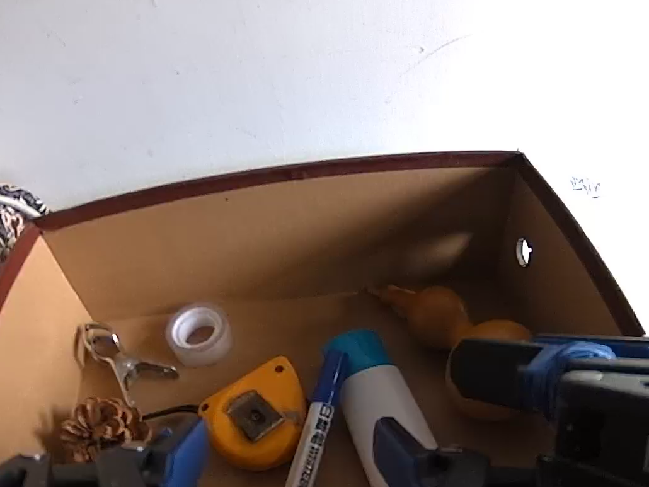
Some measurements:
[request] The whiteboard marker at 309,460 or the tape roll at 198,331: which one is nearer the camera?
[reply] Pretty sure it's the whiteboard marker.
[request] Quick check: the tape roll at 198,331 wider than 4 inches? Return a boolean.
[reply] False
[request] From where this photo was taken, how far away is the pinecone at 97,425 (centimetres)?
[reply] 24.8 centimetres from the camera.
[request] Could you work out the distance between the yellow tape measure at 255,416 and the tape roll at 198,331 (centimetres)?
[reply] Best guess: 9.3 centimetres.
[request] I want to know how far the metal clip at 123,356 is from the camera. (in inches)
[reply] Approximately 12.3 inches.
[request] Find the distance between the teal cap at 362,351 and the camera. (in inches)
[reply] Depth: 11.1 inches.
